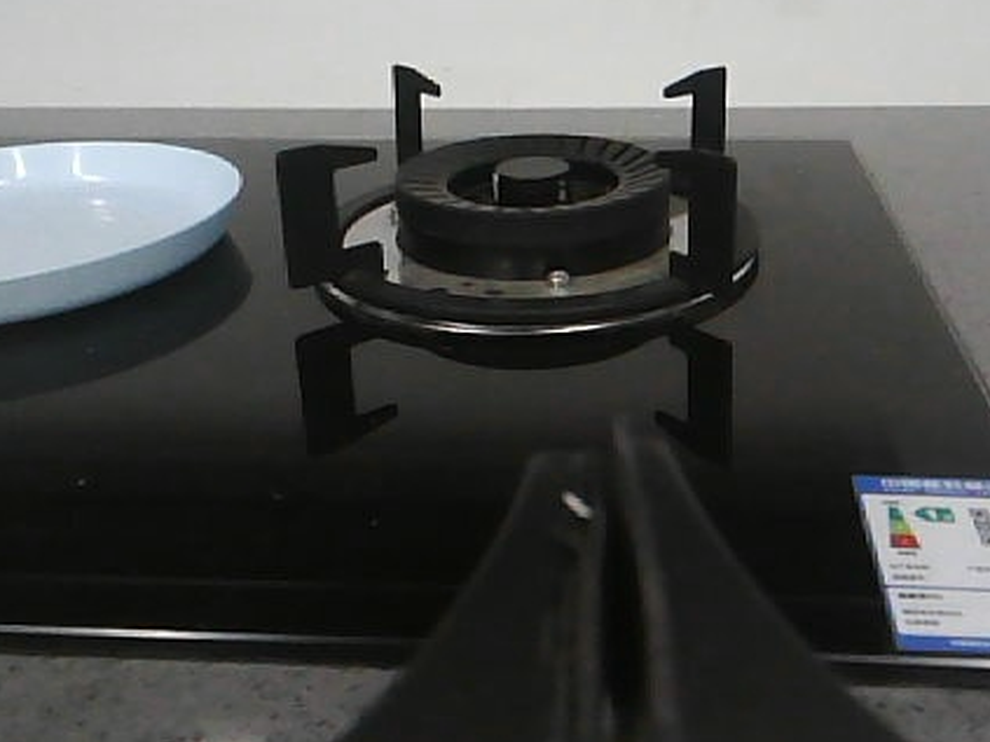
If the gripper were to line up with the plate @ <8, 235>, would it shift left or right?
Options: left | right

left

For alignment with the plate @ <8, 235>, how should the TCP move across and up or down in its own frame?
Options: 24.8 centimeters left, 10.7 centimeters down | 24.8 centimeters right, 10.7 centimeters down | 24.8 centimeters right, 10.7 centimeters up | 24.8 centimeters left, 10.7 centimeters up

24.8 centimeters left, 10.7 centimeters down

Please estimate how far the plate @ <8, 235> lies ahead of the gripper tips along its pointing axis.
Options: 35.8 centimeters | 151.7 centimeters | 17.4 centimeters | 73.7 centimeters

35.8 centimeters

